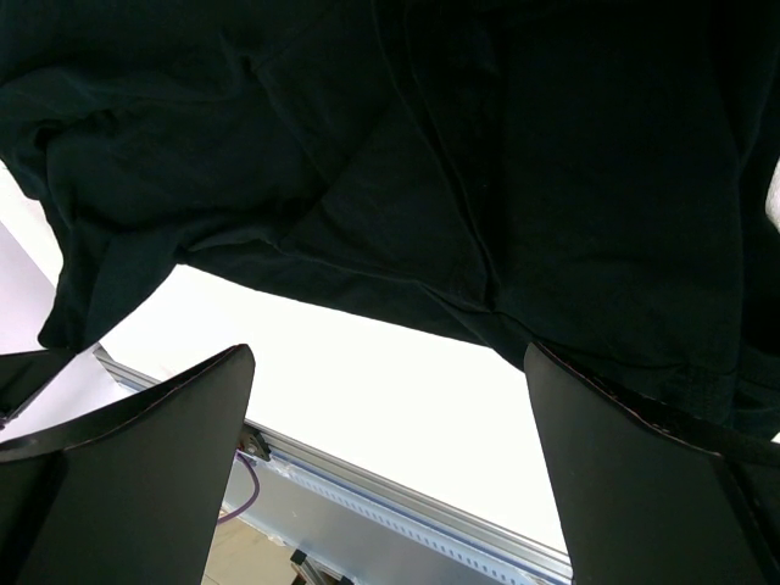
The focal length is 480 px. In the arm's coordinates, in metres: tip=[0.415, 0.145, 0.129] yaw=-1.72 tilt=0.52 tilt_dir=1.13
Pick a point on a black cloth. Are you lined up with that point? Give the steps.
Black cloth: pixel (502, 176)
Spot straight below the gripper: (470, 242)
Offset right in the image: about 0.003 m
Offset up in the image: about 0.020 m
Image right, in the arm's axes = (cos(yaw), sin(yaw)) = (cos(-1.72), sin(-1.72)) = (-0.149, -0.989)
Image up, in the arm's axes = (-sin(yaw), cos(yaw)) = (0.989, -0.149)
Move = offset right * image right + offset up * image up = 0.003 * (-0.149, -0.989) + 0.020 * (0.989, -0.149) = (0.019, -0.006) m
Target = tip + move = (0.415, 0.145) + (0.019, -0.006) = (0.434, 0.139) m
Length of the move = sqrt(0.019^2 + (-0.006)^2) = 0.01992 m
Lined up (within 0.02 m)? 0.01992 < 0.02, so yes
